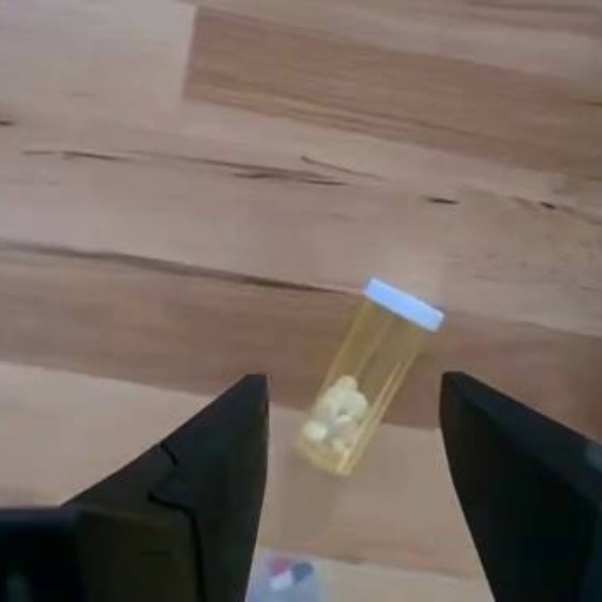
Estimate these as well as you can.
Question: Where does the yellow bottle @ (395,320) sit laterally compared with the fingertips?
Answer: 20 mm to the right

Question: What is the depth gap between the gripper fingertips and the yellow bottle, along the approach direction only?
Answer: 86 mm

